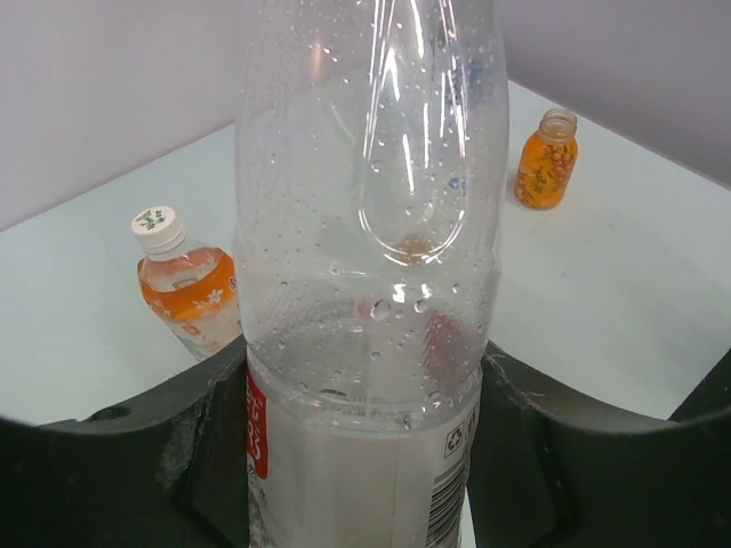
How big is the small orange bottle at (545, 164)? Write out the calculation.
Real size ≈ 12.1 cm
Opposite edges: (532, 207), (564, 109)
Size in pixels = √((564 - 532)² + (207 - 109)²) = 103 px
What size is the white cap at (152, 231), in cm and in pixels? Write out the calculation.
Real size ≈ 2.9 cm
Opposite edges: (137, 240), (178, 219)
Size in pixels = √((178 - 137)² + (240 - 219)²) = 46 px
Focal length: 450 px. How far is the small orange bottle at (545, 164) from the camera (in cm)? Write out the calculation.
Distance = focal length · real size / size in pixels = 450 · 12.1 / 103 = 52.9 cm
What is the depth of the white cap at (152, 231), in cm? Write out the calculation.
Distance = focal length · real size / size in pixels = 450 · 2.9 / 46 = 28.4 cm
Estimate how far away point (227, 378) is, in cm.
9.9
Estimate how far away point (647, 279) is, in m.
0.500
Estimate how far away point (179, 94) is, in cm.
66.1
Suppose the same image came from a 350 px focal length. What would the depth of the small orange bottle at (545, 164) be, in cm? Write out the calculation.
Distance = focal length · real size / size in pixels = 350 · 12.1 / 103 = 41.1 cm
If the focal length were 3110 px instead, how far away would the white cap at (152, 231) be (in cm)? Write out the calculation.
Distance = focal length · real size / size in pixels = 3110 · 2.9 / 46 = 196.1 cm
